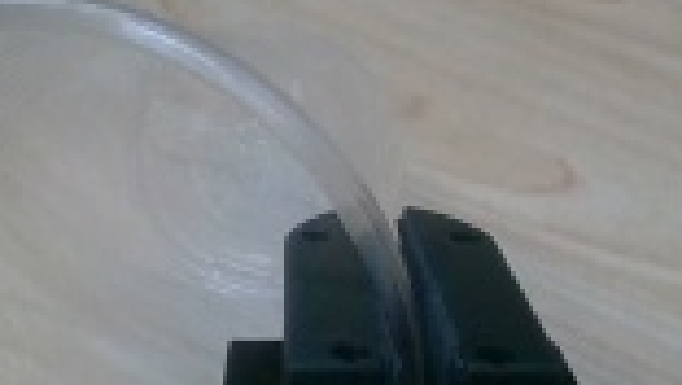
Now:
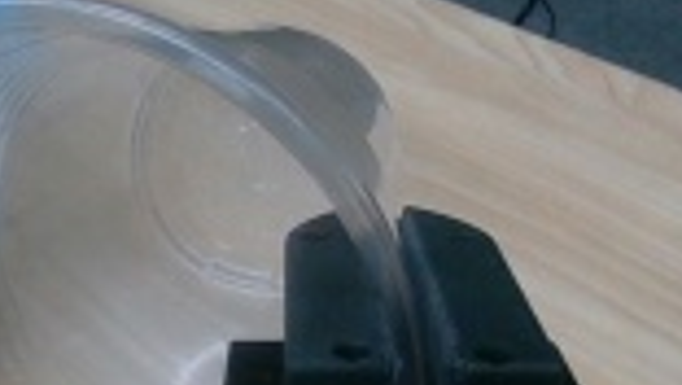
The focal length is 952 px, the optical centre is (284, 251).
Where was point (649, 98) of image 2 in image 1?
out of view
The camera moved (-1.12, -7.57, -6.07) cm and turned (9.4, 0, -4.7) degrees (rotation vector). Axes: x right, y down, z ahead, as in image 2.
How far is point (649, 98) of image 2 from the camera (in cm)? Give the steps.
Same point in image 1: out of view, so can't triangulate
Depth ~ 44.1 cm
